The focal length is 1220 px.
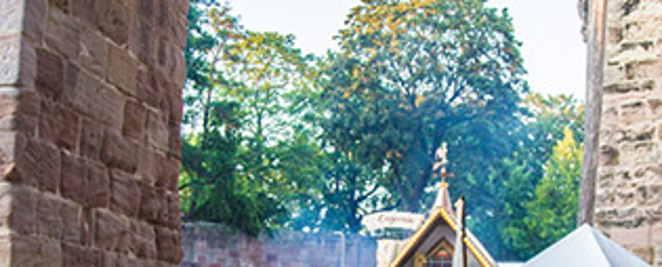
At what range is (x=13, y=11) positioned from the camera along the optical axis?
6.11 metres

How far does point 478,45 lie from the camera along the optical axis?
153 feet

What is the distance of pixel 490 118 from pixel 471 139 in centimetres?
109

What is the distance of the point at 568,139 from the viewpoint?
52.3m

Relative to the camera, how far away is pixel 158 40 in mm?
8050

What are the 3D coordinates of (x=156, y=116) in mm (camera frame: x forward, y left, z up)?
(7963, 1134, 108)

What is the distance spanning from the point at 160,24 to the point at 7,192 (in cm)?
244

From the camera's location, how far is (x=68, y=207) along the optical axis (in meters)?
6.51

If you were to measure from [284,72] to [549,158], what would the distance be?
1303 centimetres

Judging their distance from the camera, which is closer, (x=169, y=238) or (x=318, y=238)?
(x=169, y=238)

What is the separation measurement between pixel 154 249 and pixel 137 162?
65cm

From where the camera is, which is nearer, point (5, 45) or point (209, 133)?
point (5, 45)

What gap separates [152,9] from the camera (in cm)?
795

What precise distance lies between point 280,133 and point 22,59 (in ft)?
123

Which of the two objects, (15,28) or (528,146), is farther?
(528,146)

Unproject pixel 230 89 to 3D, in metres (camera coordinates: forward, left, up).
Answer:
(41.63, 3.43, 1.50)

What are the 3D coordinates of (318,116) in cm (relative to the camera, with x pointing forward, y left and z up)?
(4625, 48, 63)

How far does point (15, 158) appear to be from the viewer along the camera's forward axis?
595 cm

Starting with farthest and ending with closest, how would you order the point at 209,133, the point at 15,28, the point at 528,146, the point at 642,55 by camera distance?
1. the point at 528,146
2. the point at 209,133
3. the point at 642,55
4. the point at 15,28

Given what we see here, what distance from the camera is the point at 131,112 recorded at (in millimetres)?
7539

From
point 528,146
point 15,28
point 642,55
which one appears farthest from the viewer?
point 528,146

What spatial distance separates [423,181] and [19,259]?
40.6m

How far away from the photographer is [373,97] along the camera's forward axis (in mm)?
45803
